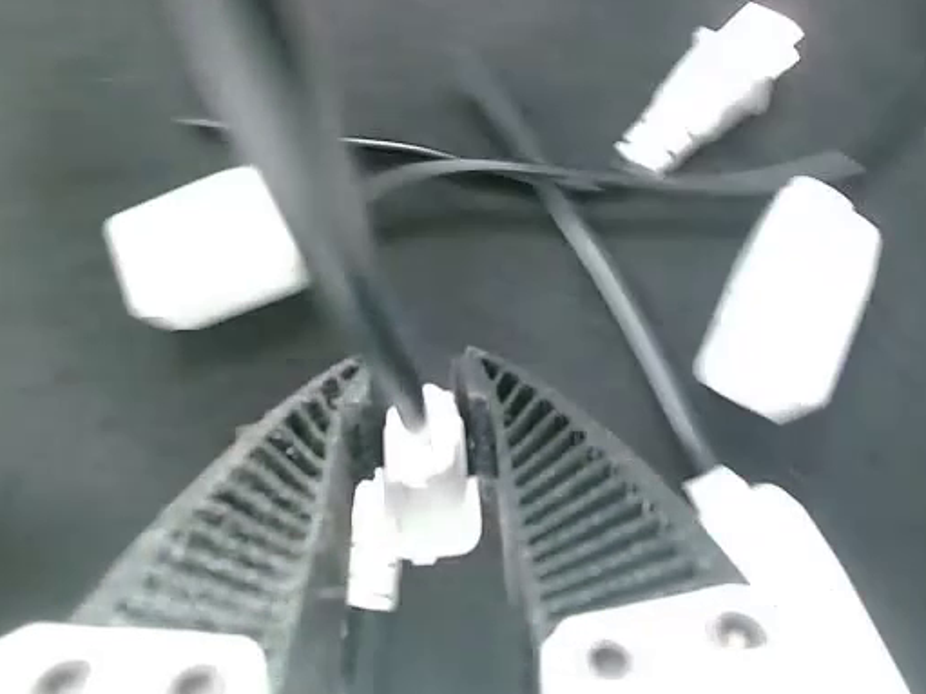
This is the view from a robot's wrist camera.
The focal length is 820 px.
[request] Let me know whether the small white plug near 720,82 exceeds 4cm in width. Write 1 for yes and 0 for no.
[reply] 0
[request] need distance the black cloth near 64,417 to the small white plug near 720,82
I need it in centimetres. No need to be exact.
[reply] 20cm
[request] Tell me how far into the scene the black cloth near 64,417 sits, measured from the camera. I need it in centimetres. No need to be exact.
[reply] 22cm
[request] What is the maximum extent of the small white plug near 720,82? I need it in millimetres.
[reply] 59mm
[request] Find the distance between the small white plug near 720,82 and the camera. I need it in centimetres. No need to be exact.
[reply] 22cm
